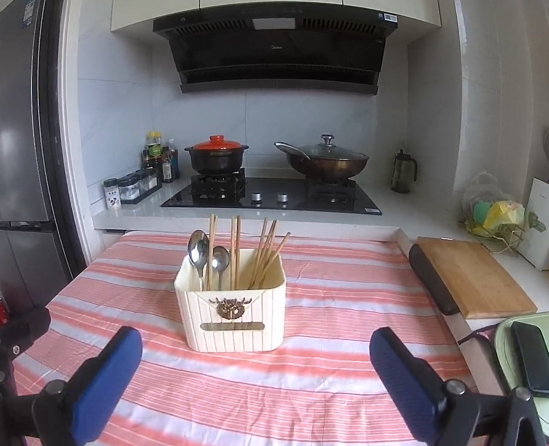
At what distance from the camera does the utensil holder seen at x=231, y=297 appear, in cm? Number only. 36.9
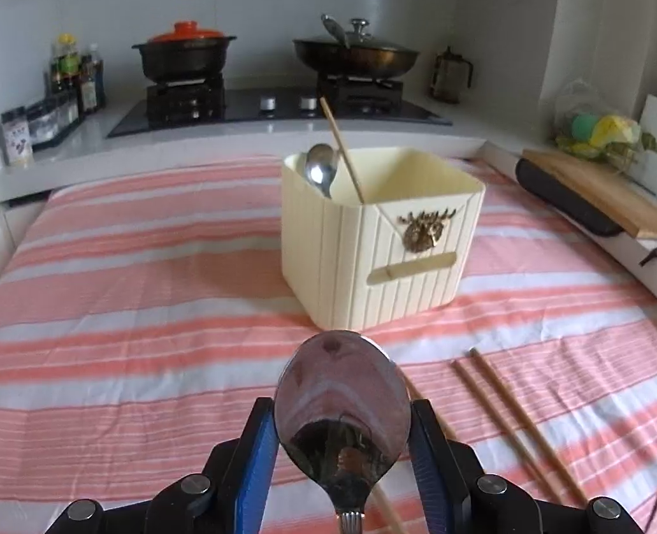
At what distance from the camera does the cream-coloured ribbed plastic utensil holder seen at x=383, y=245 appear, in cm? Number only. 30.4
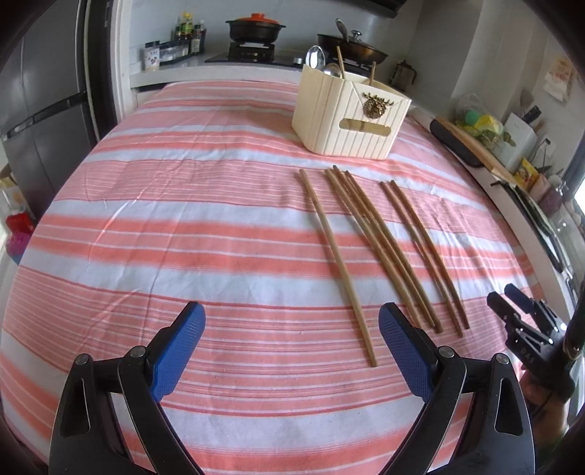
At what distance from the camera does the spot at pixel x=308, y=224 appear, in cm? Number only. 23.0
